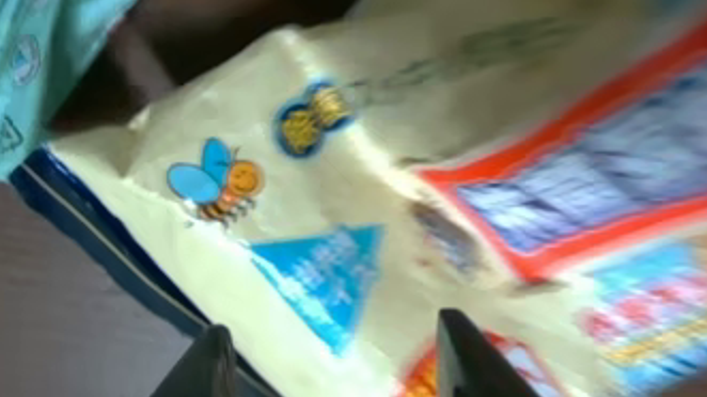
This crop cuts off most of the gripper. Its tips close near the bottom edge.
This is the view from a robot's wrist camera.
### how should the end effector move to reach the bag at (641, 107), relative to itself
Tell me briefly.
Estimate: 5.7 cm right, 2.4 cm up and 4.0 cm forward.

